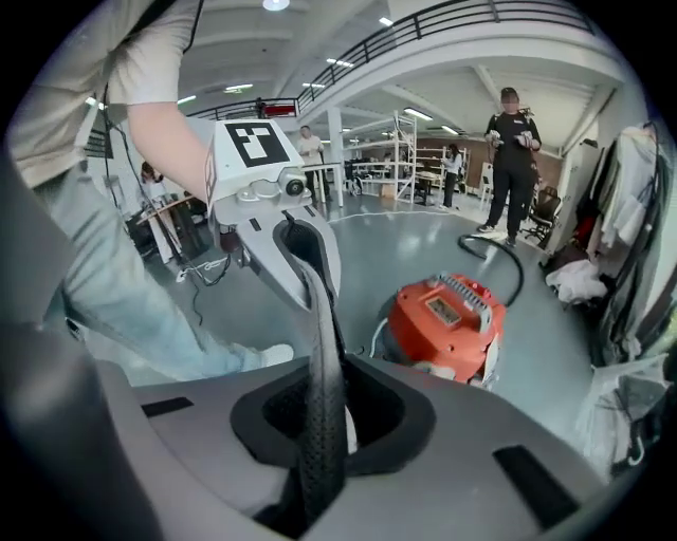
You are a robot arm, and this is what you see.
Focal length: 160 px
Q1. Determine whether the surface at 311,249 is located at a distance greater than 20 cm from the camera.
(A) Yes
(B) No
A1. B

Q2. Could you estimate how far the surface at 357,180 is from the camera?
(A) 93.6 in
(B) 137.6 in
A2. B

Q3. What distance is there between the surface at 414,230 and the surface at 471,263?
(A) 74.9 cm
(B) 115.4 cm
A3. A

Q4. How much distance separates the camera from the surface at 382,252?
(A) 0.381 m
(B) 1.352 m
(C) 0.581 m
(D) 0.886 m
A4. B

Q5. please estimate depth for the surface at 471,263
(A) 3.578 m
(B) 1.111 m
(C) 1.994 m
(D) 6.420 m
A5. B

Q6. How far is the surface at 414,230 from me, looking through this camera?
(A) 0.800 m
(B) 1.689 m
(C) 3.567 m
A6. B

